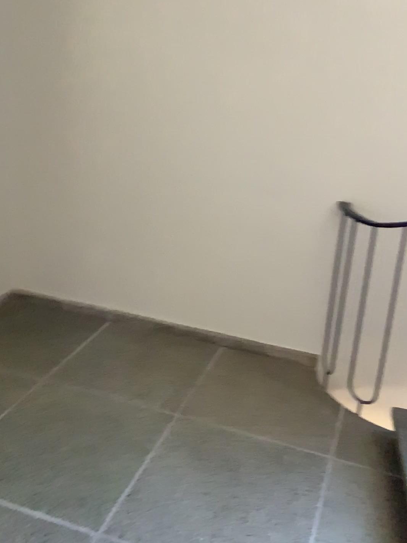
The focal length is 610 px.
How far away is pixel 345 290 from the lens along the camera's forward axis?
3.02 metres

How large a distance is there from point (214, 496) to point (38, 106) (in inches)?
85.5

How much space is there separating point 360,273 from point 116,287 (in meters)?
1.35

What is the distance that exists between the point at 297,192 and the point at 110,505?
1.62 metres

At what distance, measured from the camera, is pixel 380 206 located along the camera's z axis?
2846 millimetres

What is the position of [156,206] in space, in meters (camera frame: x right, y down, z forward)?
(-0.25, -0.34, 3.22)

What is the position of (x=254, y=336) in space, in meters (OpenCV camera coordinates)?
(0.27, 0.34, 3.29)

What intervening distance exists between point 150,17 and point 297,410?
199 cm

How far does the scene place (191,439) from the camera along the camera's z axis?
2.58m

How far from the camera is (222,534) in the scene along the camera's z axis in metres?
2.12

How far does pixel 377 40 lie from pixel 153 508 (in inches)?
82.9

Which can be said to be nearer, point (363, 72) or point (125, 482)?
point (125, 482)

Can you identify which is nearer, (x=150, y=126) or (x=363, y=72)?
(x=363, y=72)

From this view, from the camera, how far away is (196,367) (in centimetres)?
313

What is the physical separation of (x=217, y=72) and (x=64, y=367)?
63.5 inches

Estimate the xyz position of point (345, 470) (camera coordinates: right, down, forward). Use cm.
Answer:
(57, 79, 246)

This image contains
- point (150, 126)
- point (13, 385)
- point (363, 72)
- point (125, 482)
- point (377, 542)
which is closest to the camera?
point (377, 542)

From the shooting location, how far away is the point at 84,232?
3.41 m

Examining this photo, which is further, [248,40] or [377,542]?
[248,40]

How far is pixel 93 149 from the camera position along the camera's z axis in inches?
127

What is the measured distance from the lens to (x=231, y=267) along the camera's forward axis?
320 centimetres

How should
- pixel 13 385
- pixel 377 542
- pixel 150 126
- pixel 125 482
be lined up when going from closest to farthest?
pixel 377 542 < pixel 125 482 < pixel 13 385 < pixel 150 126

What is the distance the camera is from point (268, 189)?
118 inches
